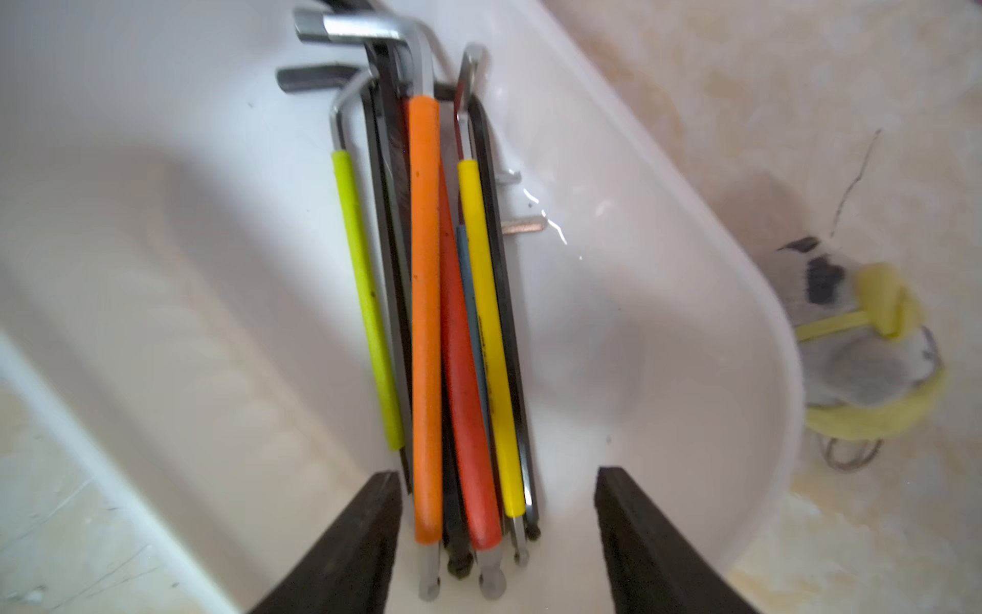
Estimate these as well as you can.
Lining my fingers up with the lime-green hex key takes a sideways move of 6 cm left.
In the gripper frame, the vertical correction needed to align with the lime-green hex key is 10 cm up.
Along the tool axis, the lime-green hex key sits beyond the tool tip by 11 cm.
